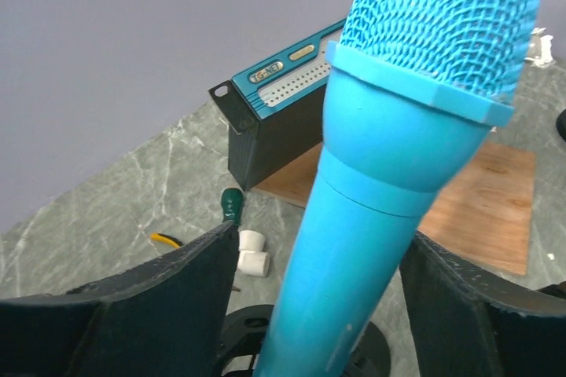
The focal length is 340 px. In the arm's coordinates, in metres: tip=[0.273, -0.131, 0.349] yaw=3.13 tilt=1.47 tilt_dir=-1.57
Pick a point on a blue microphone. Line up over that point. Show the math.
Blue microphone: pixel (427, 56)
Going straight down, the gripper lands at: (339, 351)
Offset right in the image ≈ 0.030 m
Offset up in the image ≈ -0.006 m (measured parallel to the ground, though from here the point appears above the landing spot)
Image right, in the arm's axes = (cos(yaw), sin(yaw)) = (cos(3.13), sin(3.13)) = (-1.000, 0.012)
Image up, in the arm's axes = (-sin(yaw), cos(yaw)) = (-0.012, -1.000)
Move = offset right · image right + offset up · image up = 0.030 · (-1.000, 0.012) + (-0.006) · (-0.012, -1.000) = (-0.030, 0.006) m
Target = tip + move = (0.273, -0.131) + (-0.030, 0.006) = (0.243, -0.125) m
Length of the move = √((-0.030)² + 0.006²) = 0.031 m
Lined up before moving (within 0.02 m)? 0.031 ≥ 0.02, so no
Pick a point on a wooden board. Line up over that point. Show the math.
Wooden board: pixel (475, 221)
Going straight down, the gripper lands at: (339, 351)
Offset right in the image ≈ 0.203 m
Offset up in the image ≈ 0.174 m
Image right, in the arm's axes = (cos(yaw), sin(yaw)) = (cos(3.13), sin(3.13)) = (-1.000, 0.012)
Image up, in the arm's axes = (-sin(yaw), cos(yaw)) = (-0.012, -1.000)
Move = offset right · image right + offset up · image up = 0.203 · (-1.000, 0.012) + 0.174 · (-0.012, -1.000) = (-0.205, -0.172) m
Target = tip + move = (0.273, -0.131) + (-0.205, -0.172) = (0.068, -0.303) m
Length of the move = √((-0.205)² + (-0.172)²) = 0.268 m
Lined up before moving (within 0.02 m)? 0.268 ≥ 0.02, so no
